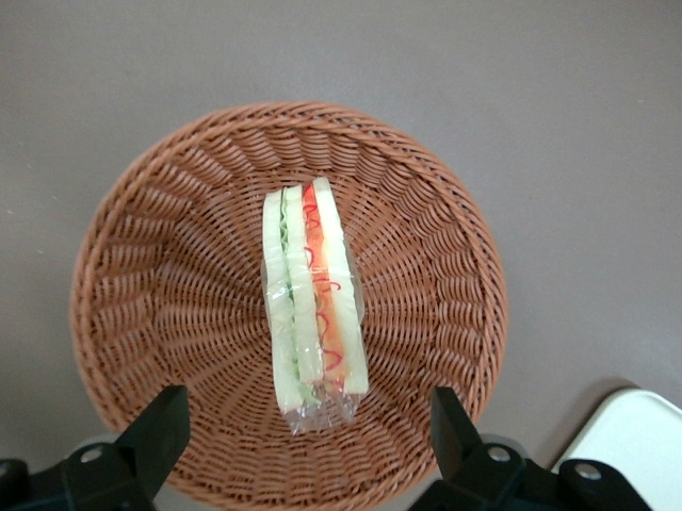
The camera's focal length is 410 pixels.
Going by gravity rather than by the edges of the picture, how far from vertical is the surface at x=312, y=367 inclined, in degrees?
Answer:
64
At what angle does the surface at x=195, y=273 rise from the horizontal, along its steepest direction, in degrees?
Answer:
6
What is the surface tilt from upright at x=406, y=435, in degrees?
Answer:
31
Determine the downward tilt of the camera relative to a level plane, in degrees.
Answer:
83
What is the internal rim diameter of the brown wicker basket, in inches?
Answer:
10.5
